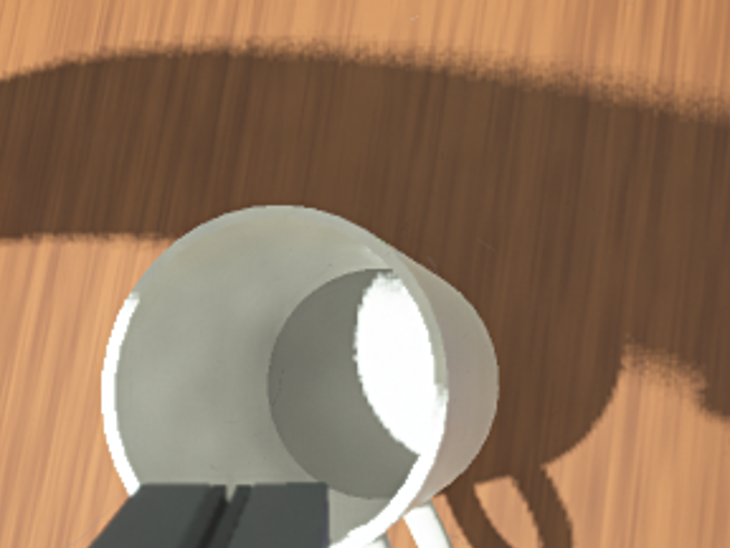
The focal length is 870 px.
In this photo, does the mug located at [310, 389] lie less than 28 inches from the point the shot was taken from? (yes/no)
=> Yes
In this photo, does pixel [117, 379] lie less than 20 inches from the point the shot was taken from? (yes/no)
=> Yes
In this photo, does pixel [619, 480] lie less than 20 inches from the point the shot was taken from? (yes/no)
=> Yes
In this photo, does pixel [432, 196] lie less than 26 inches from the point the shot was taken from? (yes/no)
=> Yes
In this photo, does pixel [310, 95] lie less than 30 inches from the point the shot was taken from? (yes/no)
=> Yes
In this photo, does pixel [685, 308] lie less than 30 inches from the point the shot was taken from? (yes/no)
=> Yes
